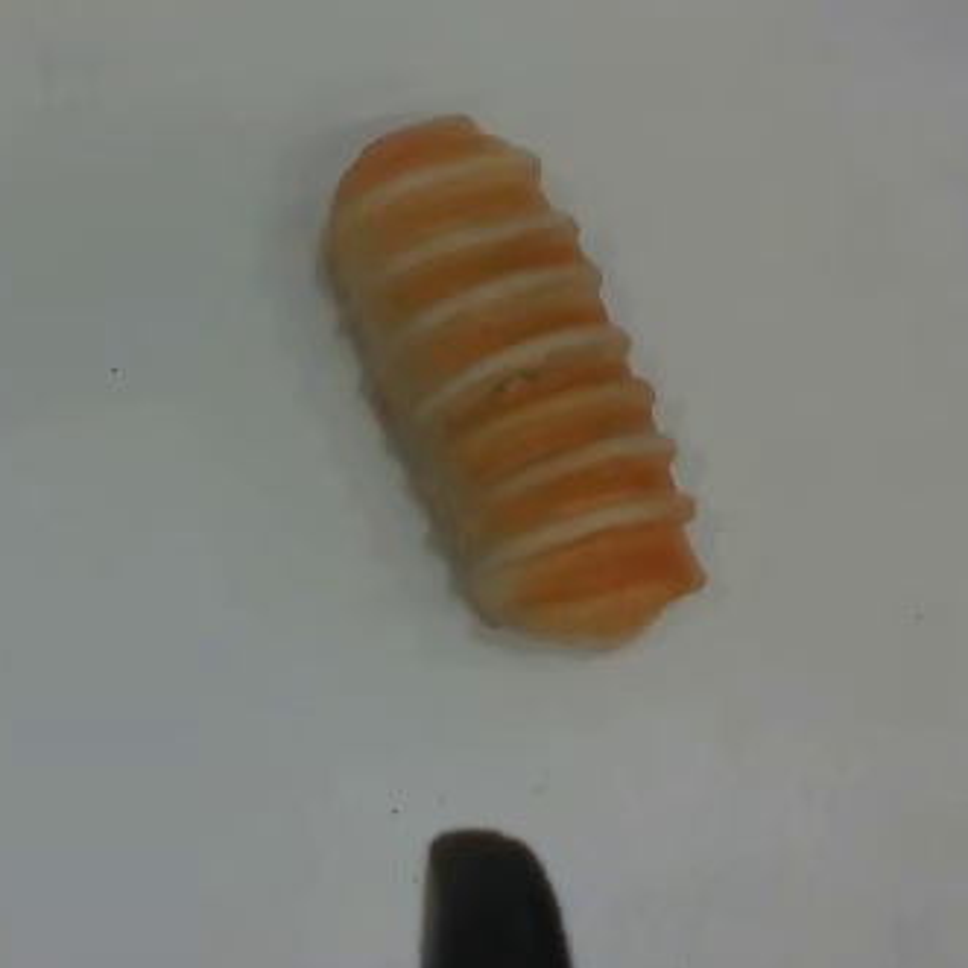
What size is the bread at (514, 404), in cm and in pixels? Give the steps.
Real size ≈ 14.7 cm
Endpoints: (390, 136), (625, 643)
Apparent size = √((625 − 390)² + (643 − 136)²) = 559 px
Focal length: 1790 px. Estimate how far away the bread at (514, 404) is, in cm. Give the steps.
Depth = focal length × real size ÷ apparent size = 1790 × 14.7 ÷ 559 = 47.1 cm
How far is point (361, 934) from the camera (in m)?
0.45
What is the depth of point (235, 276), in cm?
50.6
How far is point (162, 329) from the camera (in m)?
0.50
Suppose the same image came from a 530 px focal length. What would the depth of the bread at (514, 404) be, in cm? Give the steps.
Depth = focal length × real size ÷ apparent size = 530 × 14.7 ÷ 559 = 13.9 cm
